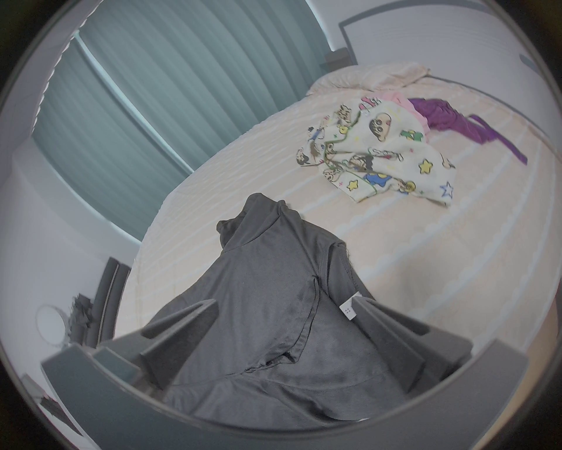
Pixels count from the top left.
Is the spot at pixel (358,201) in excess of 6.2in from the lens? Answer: yes
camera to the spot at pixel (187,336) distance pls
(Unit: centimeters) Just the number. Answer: 5.7
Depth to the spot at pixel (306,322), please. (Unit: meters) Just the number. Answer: 0.173
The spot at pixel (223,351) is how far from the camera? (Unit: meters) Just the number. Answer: 0.194
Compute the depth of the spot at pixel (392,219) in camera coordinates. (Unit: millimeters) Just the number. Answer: 194
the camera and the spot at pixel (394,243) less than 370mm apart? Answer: yes
